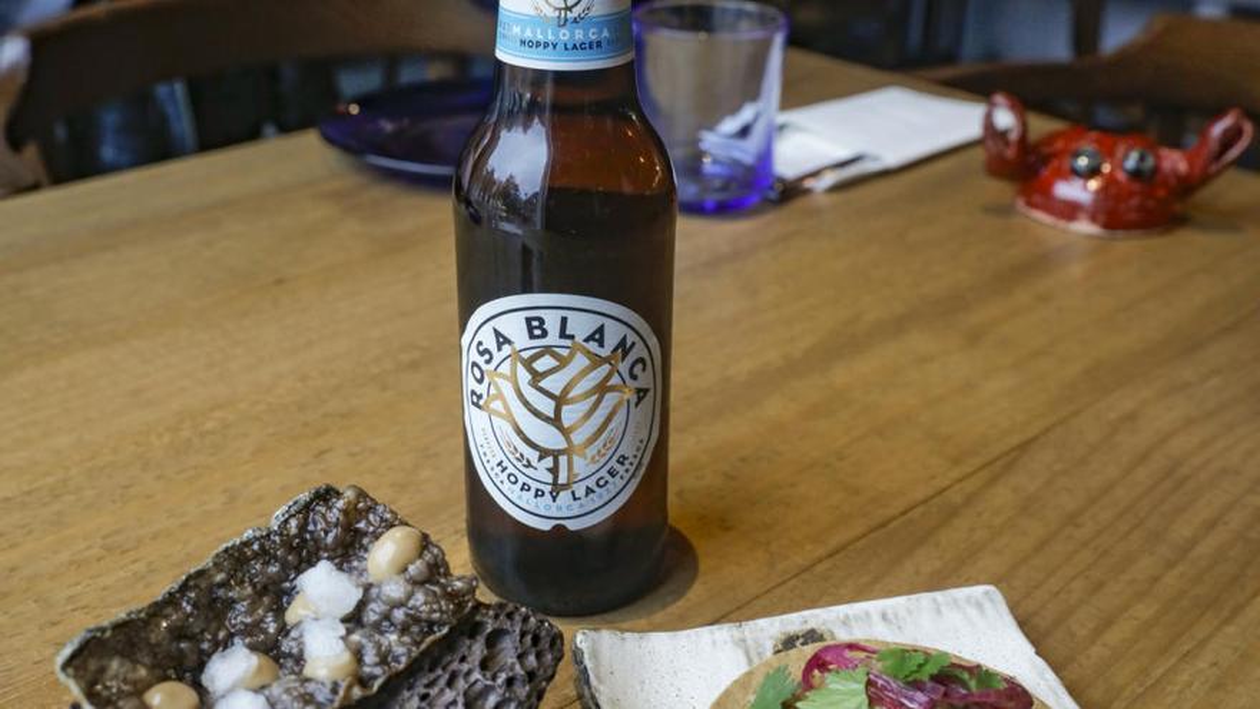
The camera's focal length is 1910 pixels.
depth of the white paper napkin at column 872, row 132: 109.4 centimetres.
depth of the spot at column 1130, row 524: 70.0 centimetres.
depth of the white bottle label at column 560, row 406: 59.7 centimetres.
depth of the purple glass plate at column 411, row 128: 104.8 centimetres.
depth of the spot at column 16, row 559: 66.1 centimetres.
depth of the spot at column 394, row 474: 71.6 centimetres.
